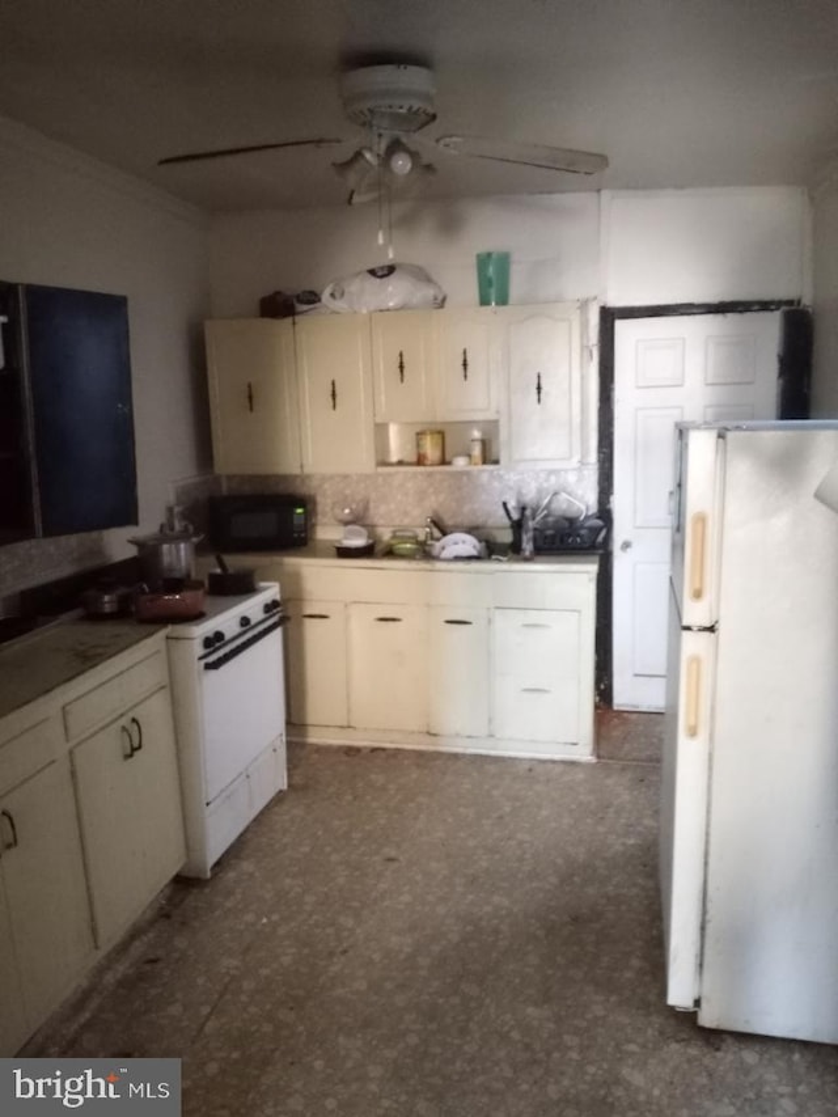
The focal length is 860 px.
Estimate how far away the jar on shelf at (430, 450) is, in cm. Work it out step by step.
Edges: (430, 429), (430, 466)
Actual span ≈ 18.6 cm
Span in pixels = 466 − 429 = 37 px
Depth = focal length × actual span / span in pixels = 860 × 18.6 / 37 = 432.3 cm
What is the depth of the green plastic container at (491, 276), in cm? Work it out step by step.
Edges: (493, 251), (493, 307)
Actual span ≈ 26.0 cm
Span in pixels = 307 − 251 = 56 px
Depth = focal length × actual span / span in pixels = 860 × 26.0 / 56 = 399.3 cm
